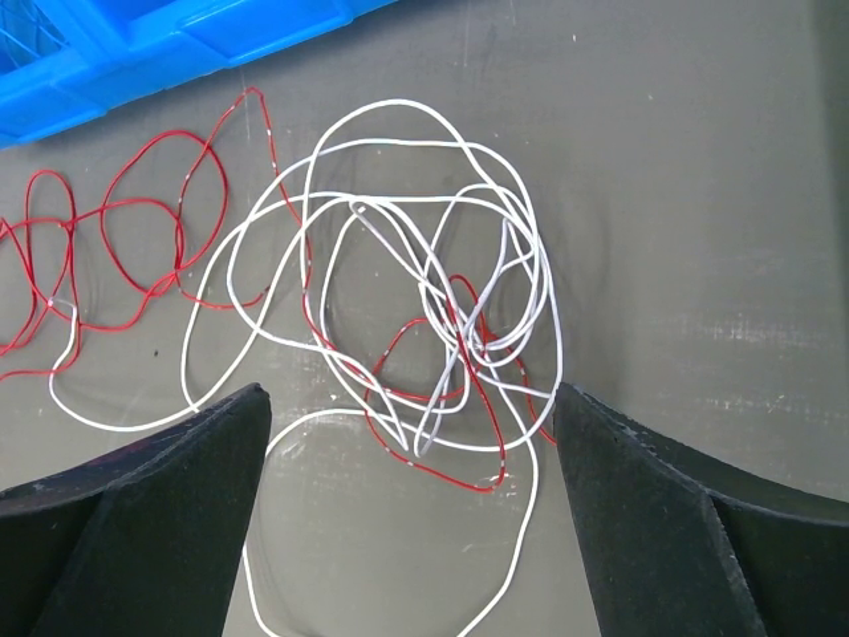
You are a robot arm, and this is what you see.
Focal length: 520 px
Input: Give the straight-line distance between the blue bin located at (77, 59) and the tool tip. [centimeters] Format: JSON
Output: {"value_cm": 24.1}
